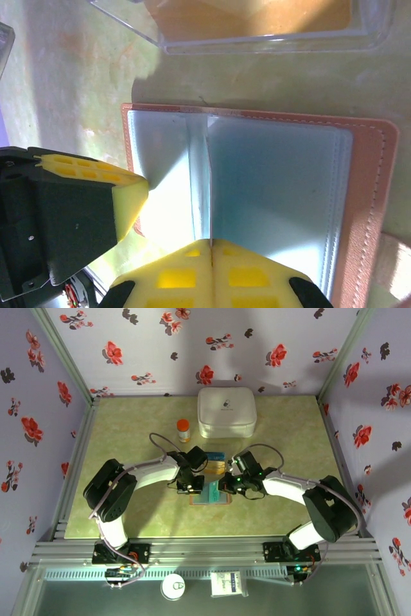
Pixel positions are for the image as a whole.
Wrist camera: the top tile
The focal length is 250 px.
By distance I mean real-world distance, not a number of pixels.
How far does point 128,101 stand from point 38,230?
10.1 centimetres

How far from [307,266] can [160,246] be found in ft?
0.388

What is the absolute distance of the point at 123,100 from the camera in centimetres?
18.5

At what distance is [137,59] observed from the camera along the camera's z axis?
16.3cm

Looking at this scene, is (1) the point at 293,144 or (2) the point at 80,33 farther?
(2) the point at 80,33

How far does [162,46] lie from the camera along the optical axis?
0.144m

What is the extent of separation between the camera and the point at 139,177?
165mm

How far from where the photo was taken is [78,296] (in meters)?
0.365

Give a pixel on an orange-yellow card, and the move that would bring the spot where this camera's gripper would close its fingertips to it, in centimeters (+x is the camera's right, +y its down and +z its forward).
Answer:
(257,16), offset (1.9, -9.3, 0.9)

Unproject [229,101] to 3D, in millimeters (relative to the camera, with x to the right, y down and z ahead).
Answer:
(11, -26, 122)

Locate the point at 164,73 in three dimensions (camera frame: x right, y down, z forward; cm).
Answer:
(-2.6, -4.8, 14.8)

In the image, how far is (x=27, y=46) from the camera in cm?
30.2

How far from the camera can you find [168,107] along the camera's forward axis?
5.88 inches

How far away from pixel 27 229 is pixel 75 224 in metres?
0.020

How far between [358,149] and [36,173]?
137 mm

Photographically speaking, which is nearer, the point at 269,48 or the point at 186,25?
the point at 269,48

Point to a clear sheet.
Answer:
(276, 173)

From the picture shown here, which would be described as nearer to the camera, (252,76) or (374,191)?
(374,191)

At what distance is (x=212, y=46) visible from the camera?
12.1 centimetres
